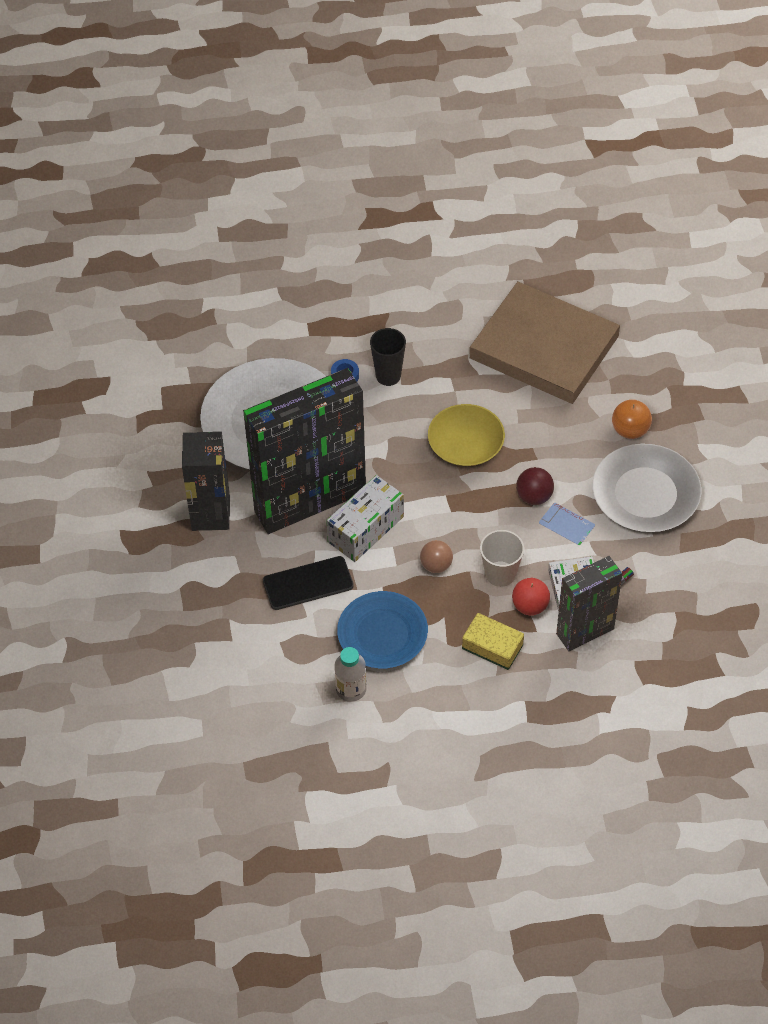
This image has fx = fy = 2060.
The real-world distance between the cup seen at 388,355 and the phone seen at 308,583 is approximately 46 cm.
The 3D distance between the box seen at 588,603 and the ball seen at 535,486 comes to 30 cm.
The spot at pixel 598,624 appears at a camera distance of 346 cm.
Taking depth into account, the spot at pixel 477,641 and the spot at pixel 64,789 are 72 cm apart.
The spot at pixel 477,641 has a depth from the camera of 345 cm.
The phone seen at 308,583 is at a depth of 356 cm.
